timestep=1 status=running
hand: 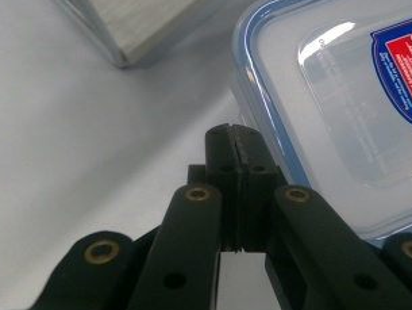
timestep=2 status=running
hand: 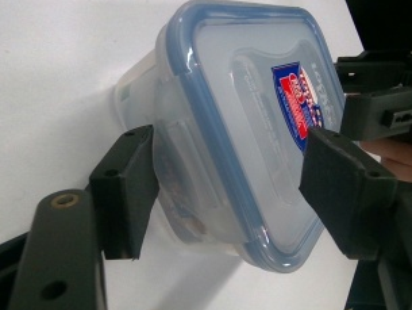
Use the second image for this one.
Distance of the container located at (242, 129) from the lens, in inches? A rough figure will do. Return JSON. {"value_in": 4}
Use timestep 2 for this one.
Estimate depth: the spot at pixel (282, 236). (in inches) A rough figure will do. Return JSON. {"value_in": 4}
